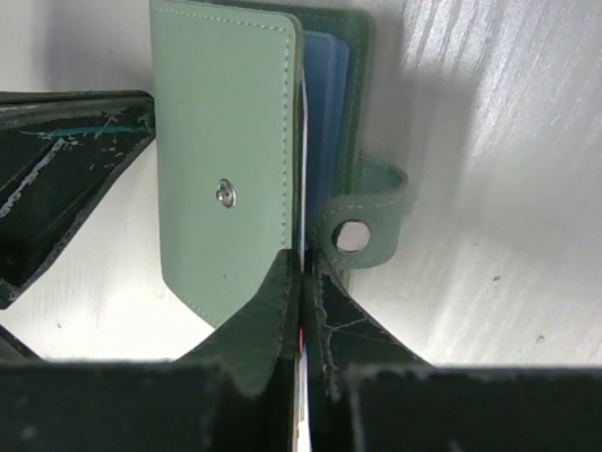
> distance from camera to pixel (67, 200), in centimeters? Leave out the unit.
19.9
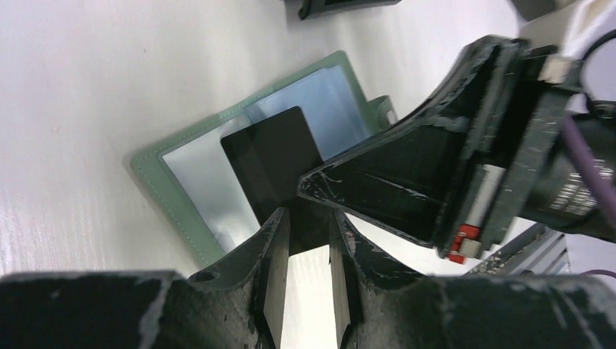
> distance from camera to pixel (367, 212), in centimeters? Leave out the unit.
17.2
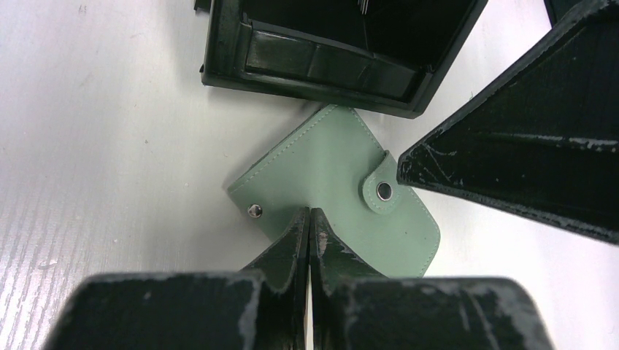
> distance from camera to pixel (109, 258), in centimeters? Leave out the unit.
12.1
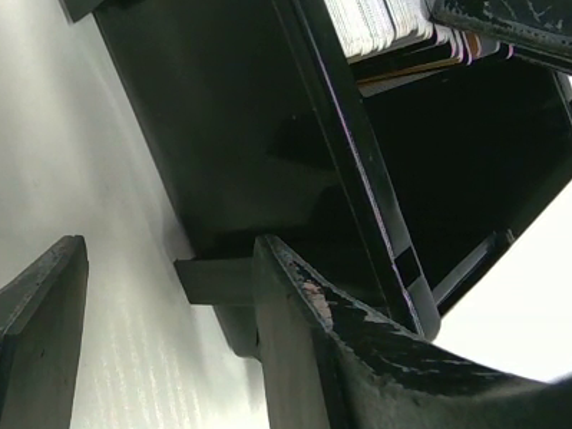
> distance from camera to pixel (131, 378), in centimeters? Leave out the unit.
17.1
